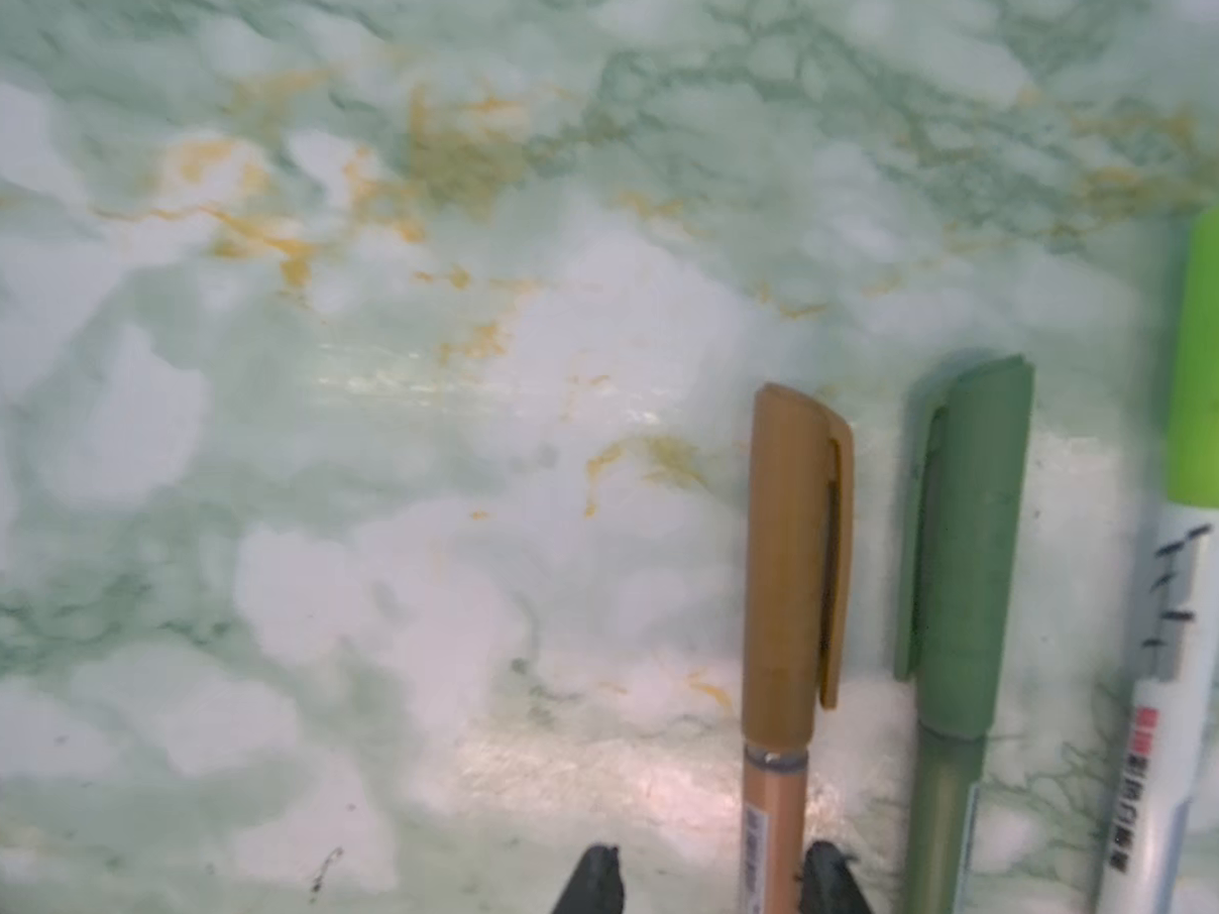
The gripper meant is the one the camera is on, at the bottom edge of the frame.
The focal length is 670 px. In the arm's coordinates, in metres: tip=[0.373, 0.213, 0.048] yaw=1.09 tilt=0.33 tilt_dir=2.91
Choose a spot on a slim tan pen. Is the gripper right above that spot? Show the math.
Slim tan pen: pixel (795, 531)
Where the gripper would land: (713, 749)
Error right in the picture ≈ 0.014 m
Error up in the picture ≈ 0.042 m
Picture right, in the arm's axes = (cos(yaw), sin(yaw)) = (cos(1.09), sin(1.09)) = (0.462, 0.887)
Picture up, in the arm's axes = (-sin(yaw), cos(yaw)) = (-0.887, 0.462)
Move = error right * picture right + error up * picture up = 0.014 * (0.462, 0.887) + 0.042 * (-0.887, 0.462) = (-0.031, 0.032) m
Target = tip + move = (0.373, 0.213) + (-0.031, 0.032) = (0.342, 0.245) m
Distance to move = sqrt((-0.031)^2 + 0.032^2) = 0.045 m
Lined up (within 0.02 m)? 0.045 >= 0.02, so no
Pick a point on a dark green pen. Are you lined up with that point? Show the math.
Dark green pen: pixel (970, 459)
Where the gripper would land: (713, 749)
Error right in the picture ≈ 0.041 m
Error up in the picture ≈ 0.054 m
Picture right, in the arm's axes = (cos(yaw), sin(yaw)) = (cos(1.09), sin(1.09)) = (0.462, 0.887)
Picture up, in the arm's axes = (-sin(yaw), cos(yaw)) = (-0.887, 0.462)
Move = error right * picture right + error up * picture up = 0.041 * (0.462, 0.887) + 0.054 * (-0.887, 0.462) = (-0.029, 0.061) m
Target = tip + move = (0.373, 0.213) + (-0.029, 0.061) = (0.344, 0.274) m
Distance to move = sqrt((-0.029)^2 + 0.061^2) = 0.068 m
Lined up (within 0.02 m)? 0.068 >= 0.02, so no
